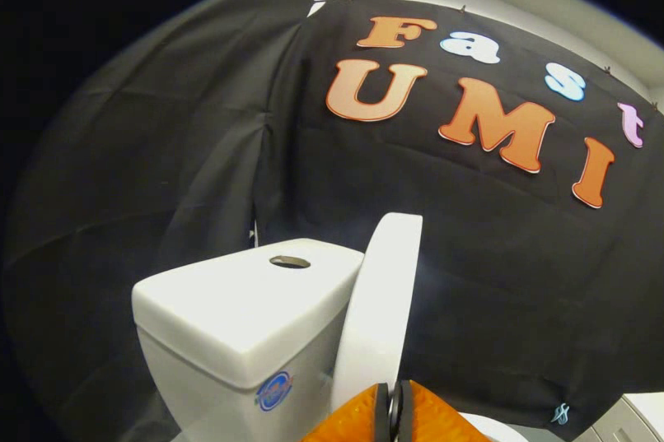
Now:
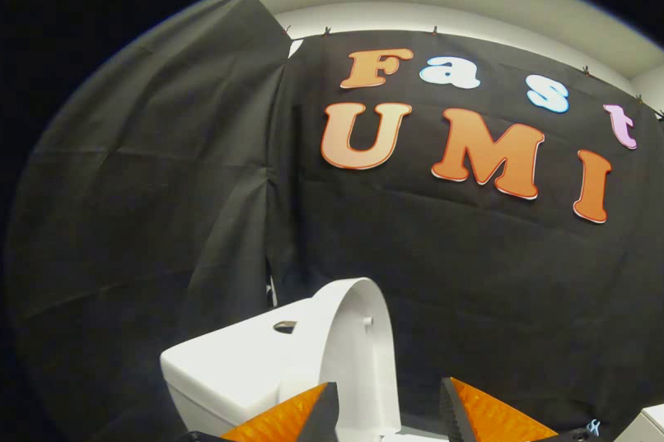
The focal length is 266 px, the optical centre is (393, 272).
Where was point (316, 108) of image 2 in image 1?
[327, 62]
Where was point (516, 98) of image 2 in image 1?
[533, 79]
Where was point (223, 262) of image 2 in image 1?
[208, 205]
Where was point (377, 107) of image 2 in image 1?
[392, 66]
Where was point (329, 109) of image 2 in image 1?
[341, 63]
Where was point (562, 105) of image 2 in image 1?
[577, 94]
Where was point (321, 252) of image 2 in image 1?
[310, 199]
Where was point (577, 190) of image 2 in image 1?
[578, 173]
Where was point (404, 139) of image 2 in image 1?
[414, 98]
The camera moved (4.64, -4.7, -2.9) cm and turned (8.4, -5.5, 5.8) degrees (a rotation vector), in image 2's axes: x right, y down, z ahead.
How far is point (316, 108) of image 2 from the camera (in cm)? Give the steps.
In image 1: (327, 62)
Lens distortion: too large to triangulate
Estimated depth ≈ 96.4 cm
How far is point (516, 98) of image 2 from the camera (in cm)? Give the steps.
In image 1: (533, 79)
Lens distortion: too large to triangulate
Estimated depth ≈ 80.1 cm
